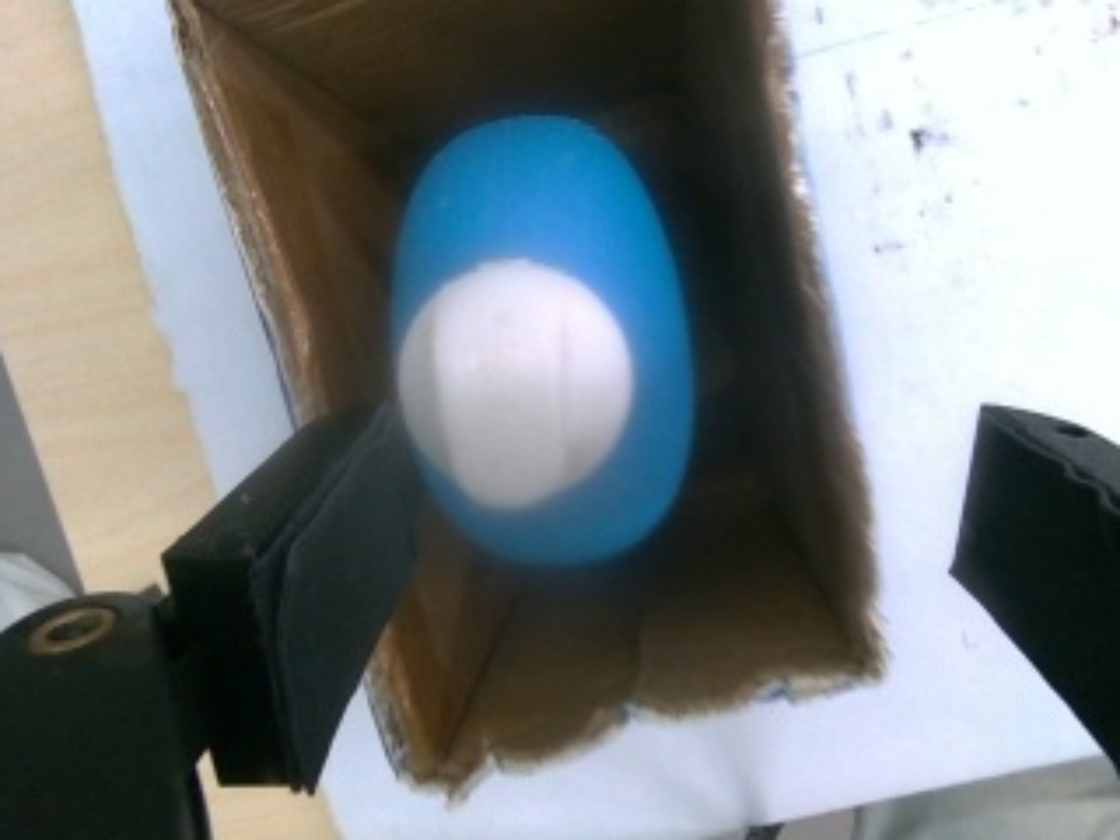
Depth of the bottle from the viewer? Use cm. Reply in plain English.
13 cm or so.
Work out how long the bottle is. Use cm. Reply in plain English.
Around 8 cm long.
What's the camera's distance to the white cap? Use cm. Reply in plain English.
I'd say 10 cm.
